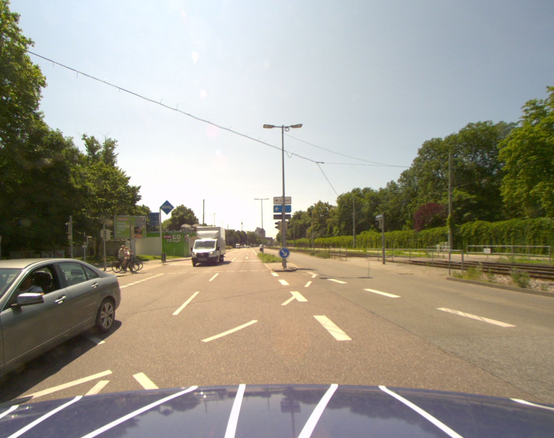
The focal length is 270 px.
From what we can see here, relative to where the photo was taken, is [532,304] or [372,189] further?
[372,189]

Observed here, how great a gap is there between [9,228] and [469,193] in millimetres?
47889

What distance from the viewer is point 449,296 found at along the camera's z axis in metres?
8.66

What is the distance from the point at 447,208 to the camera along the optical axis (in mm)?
35717

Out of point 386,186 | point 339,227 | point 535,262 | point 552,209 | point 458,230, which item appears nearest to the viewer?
point 535,262

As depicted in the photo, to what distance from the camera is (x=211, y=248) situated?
70.2 ft

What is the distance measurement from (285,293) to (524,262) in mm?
17719

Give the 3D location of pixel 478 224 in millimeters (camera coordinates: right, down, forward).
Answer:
(18573, 702, 28404)

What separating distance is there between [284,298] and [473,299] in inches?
210

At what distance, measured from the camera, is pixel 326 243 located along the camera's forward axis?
247 ft

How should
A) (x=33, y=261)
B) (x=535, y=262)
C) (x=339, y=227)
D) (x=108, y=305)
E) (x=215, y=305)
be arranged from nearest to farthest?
(x=108, y=305)
(x=215, y=305)
(x=535, y=262)
(x=33, y=261)
(x=339, y=227)

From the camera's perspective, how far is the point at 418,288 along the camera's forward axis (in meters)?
10.1

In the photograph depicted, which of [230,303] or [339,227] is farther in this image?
[339,227]

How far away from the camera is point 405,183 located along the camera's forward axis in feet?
179

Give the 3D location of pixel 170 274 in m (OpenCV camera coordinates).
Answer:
(-6.59, 3.38, 15.63)

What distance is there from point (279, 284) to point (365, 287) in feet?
10.4

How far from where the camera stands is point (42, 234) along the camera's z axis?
22.3m

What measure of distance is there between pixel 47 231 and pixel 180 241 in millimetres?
18335

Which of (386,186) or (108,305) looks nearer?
(108,305)

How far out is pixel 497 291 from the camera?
9508 millimetres

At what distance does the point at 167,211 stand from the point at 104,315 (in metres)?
34.6

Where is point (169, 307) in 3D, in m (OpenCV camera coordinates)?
(-2.96, 2.41, 6.91)

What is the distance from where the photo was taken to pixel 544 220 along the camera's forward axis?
75.5 feet
